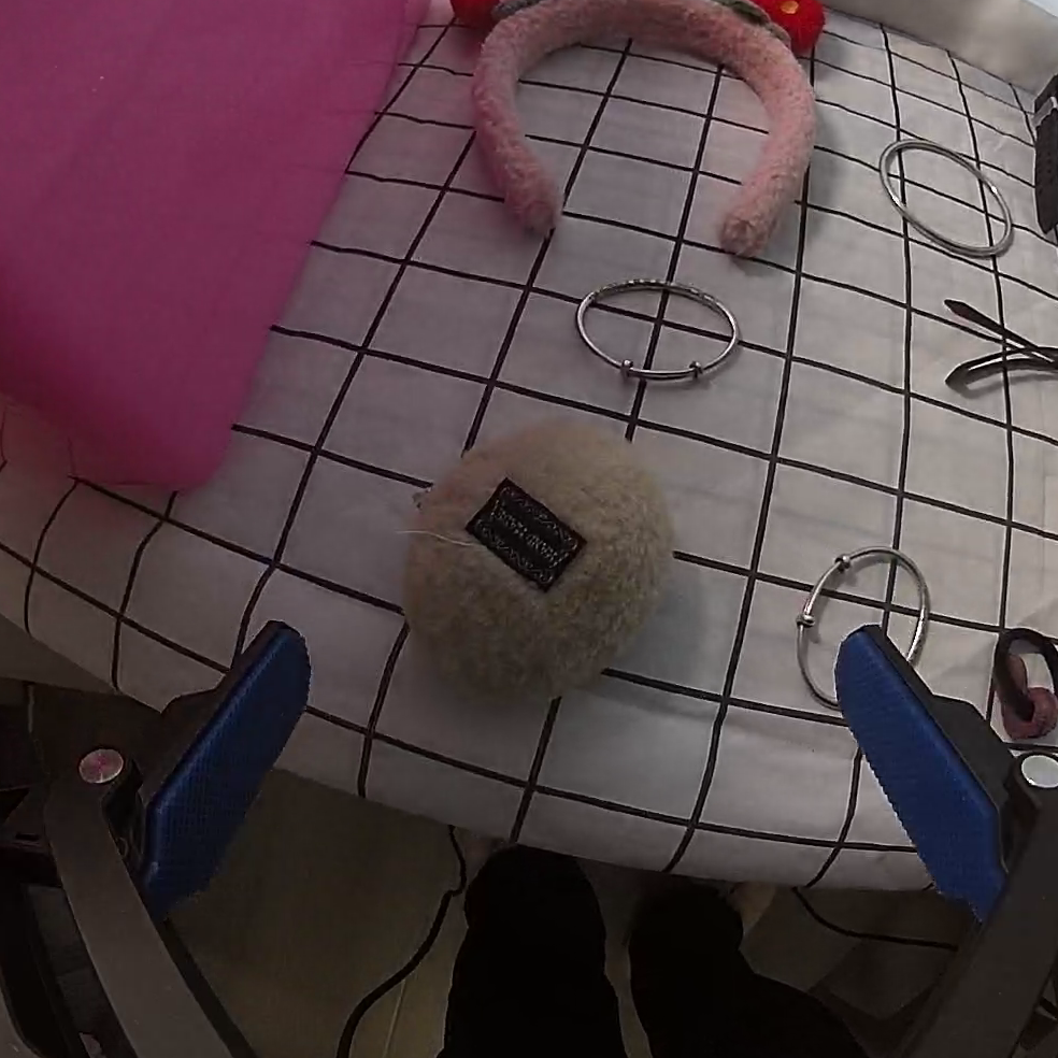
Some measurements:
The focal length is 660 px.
Input: Would a gripper entering from the left border of the photo reach the pink plastic bin located at (68, 154) sooner than one entering from the right border?
Output: Yes.
Input: A robot reported the pink strawberry headband as the more distant object compared with the beige fluffy pompom. Was that report accurate?
Output: Yes.
Input: Would someone who claims the pink plastic bin located at (68, 154) lies right of the image centre be mistaken?
Output: Yes.
Input: Under the rule 'ignore the pink strawberry headband unless it is the nearer of it and the beige fluffy pompom to the lens', is the pink strawberry headband ignored?
Output: Yes.
